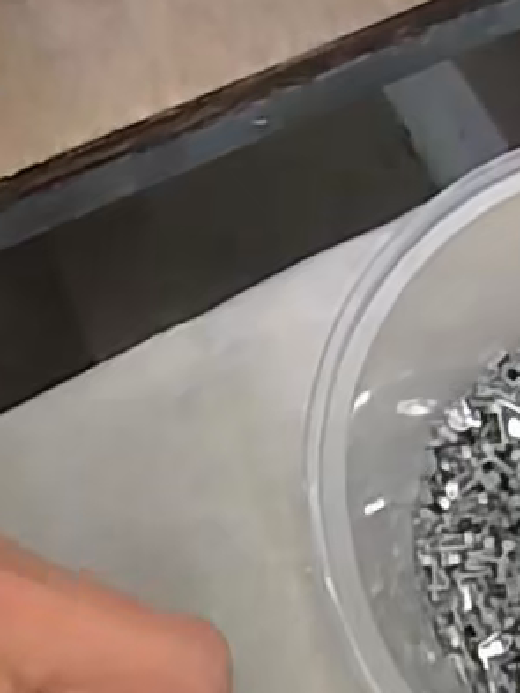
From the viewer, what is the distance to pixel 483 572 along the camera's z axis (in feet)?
0.797

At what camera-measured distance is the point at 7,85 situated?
28.1 cm

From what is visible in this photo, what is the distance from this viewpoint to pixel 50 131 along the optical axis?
0.273 m

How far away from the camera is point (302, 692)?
0.245 meters

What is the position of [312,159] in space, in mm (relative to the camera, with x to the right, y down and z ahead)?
(18, -63, 351)

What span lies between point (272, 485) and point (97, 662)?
0.070 metres

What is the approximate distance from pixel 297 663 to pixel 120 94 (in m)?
0.147

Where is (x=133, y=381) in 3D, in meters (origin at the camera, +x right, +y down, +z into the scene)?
(-0.033, 0.009, 0.286)

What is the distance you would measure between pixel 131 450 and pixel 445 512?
0.081 meters

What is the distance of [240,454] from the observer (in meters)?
0.266

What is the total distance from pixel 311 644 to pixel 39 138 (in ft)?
0.462

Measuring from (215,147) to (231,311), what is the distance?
2.88 inches

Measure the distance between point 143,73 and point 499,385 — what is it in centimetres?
12.4

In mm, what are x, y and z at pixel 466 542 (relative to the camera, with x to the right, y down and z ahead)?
(48, 45, 246)

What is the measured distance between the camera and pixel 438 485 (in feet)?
0.831

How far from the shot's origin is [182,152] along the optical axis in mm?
332

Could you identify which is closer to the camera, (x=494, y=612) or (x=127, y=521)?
(x=494, y=612)

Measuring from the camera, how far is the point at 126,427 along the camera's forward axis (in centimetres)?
27.9

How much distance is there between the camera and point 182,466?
0.884 ft
